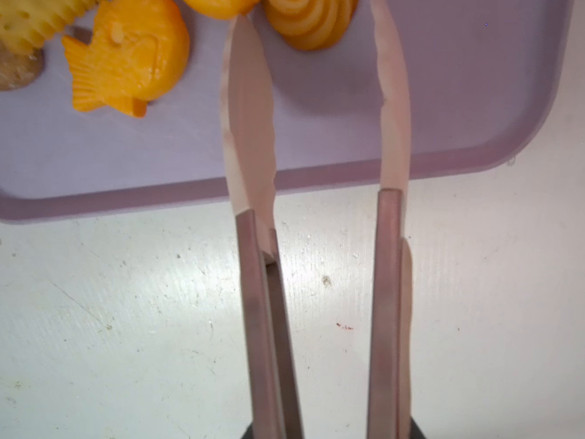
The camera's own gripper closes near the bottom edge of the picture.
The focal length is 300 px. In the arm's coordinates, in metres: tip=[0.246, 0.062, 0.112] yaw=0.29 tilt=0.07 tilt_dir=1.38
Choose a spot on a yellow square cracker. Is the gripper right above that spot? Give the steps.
Yellow square cracker: pixel (26, 19)
Where the gripper would land: (333, 275)
Offset right in the picture ~ -0.132 m
Offset up in the picture ~ 0.122 m
Picture right, in the arm's axes = (cos(yaw), sin(yaw)) = (cos(0.29), sin(0.29)) = (0.958, 0.286)
Picture up, in the arm's axes = (-sin(yaw), cos(yaw)) = (-0.286, 0.958)
Move = offset right * picture right + offset up * picture up = -0.132 * (0.958, 0.286) + 0.122 * (-0.286, 0.958) = (-0.161, 0.079) m
Target = tip + move = (0.246, 0.062) + (-0.161, 0.079) = (0.085, 0.141) m
Distance to move = sqrt((-0.161)**2 + 0.079**2) = 0.179 m
Lined up (within 0.02 m)? 0.179 >= 0.02, so no
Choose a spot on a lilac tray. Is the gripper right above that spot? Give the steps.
Lilac tray: pixel (26, 158)
Where the gripper would land: (333, 275)
Offset right in the picture ~ -0.164 m
Offset up in the picture ~ 0.068 m
Picture right, in the arm's axes = (cos(yaw), sin(yaw)) = (cos(0.29), sin(0.29)) = (0.958, 0.286)
Picture up, in the arm's axes = (-sin(yaw), cos(yaw)) = (-0.286, 0.958)
Move = offset right * picture right + offset up * picture up = -0.164 * (0.958, 0.286) + 0.068 * (-0.286, 0.958) = (-0.177, 0.018) m
Target = tip + move = (0.246, 0.062) + (-0.177, 0.018) = (0.069, 0.080) m
Distance to move = sqrt((-0.177)**2 + 0.018**2) = 0.178 m
Lined up (within 0.02 m)? 0.178 >= 0.02, so no
